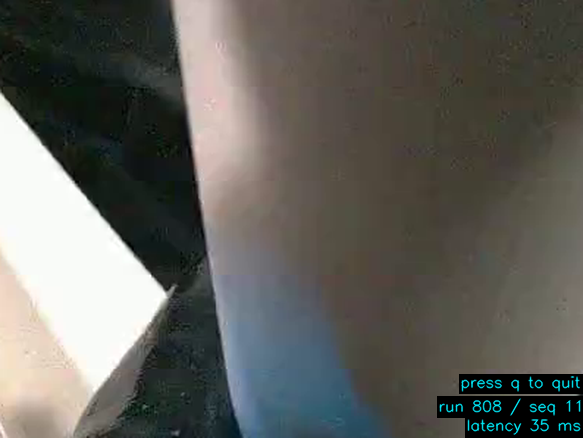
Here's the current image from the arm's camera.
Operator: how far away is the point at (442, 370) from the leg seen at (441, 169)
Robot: 2.2 cm
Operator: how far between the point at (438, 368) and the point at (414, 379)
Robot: 0.3 cm
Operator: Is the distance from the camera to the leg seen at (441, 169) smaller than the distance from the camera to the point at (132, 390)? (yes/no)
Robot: yes
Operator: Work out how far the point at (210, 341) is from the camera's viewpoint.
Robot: 7.4 cm
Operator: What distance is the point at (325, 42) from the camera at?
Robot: 4.0 cm
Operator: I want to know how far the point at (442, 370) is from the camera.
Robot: 5.4 cm
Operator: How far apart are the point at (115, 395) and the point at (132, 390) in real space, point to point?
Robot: 0.2 cm
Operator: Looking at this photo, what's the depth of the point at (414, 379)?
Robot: 5.5 cm
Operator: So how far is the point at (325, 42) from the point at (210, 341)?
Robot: 4.6 cm
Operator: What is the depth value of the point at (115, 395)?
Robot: 6.6 cm
